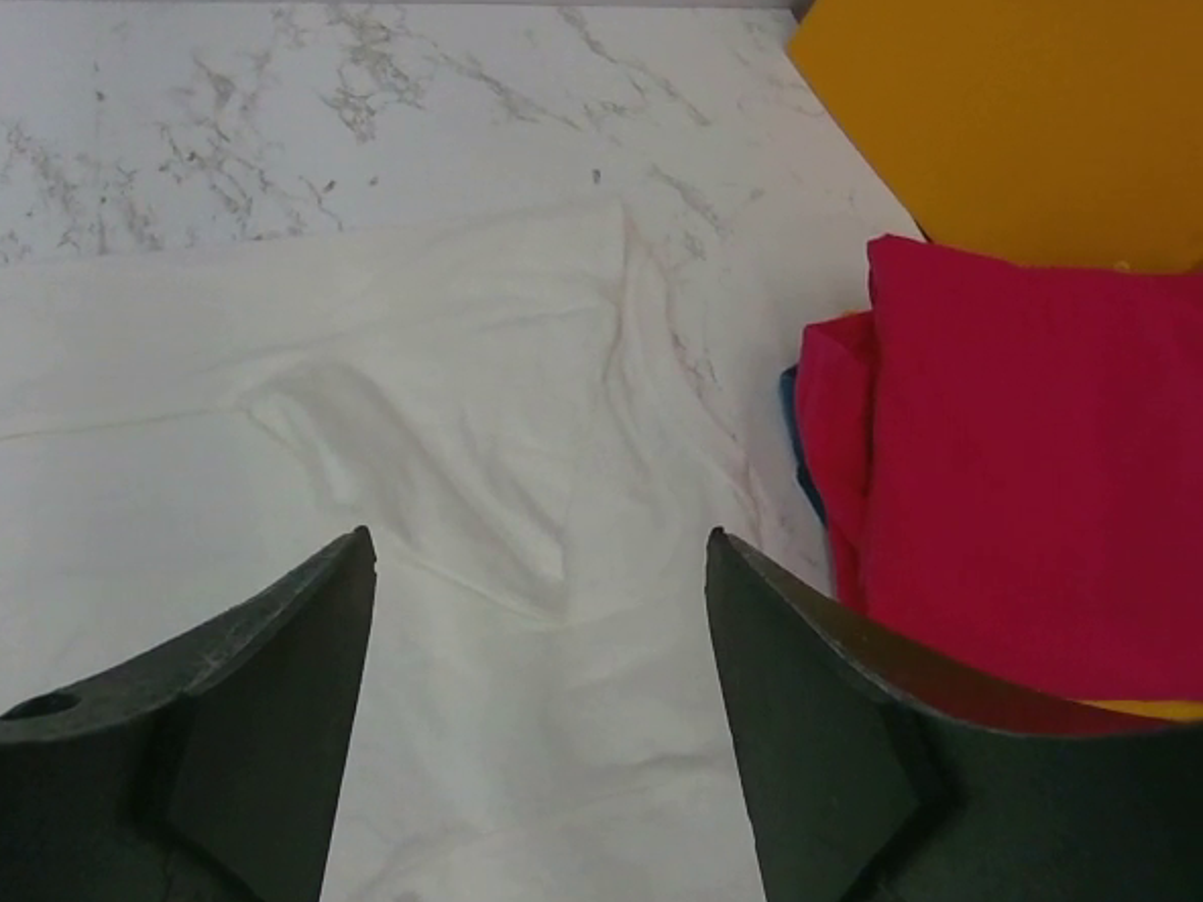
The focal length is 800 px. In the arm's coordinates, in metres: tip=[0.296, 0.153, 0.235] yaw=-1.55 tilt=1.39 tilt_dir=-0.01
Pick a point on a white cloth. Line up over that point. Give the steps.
White cloth: pixel (137, 434)
Spot straight below the gripper: (461, 744)
Gap right in the picture ≈ -0.161 m
Gap up in the picture ≈ 0.134 m
Picture right, in the arm's axes = (cos(yaw), sin(yaw)) = (cos(-1.55), sin(-1.55)) = (0.021, -1.000)
Picture up, in the arm's axes = (-sin(yaw), cos(yaw)) = (1.000, 0.021)
Move = gap right × picture right + gap up × picture up = -0.161 × (0.021, -1.000) + 0.134 × (1.000, 0.021) = (0.131, 0.164) m
New position = tip + move = (0.296, 0.153) + (0.131, 0.164) = (0.427, 0.317) m
Length of the move = √(0.131² + 0.164²) = 0.210 m
Lined up before moving (within 0.02 m)? 0.210 ≥ 0.02, so no
